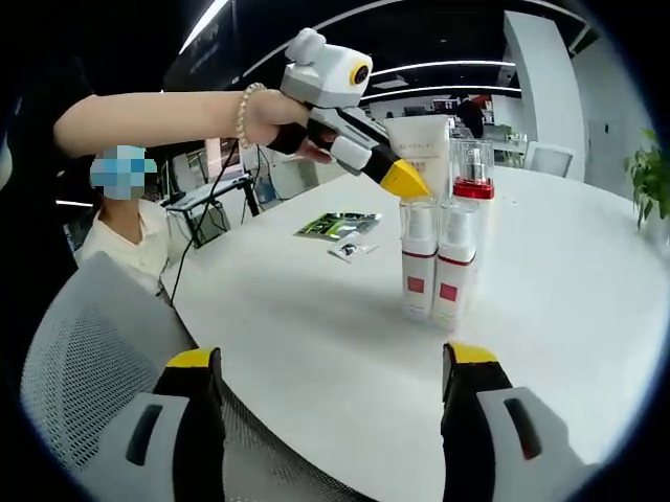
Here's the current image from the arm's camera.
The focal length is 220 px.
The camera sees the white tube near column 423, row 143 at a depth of 0.17 meters.
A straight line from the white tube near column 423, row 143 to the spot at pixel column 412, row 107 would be 6.00 meters long.
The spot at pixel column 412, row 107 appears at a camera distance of 4.52 meters.
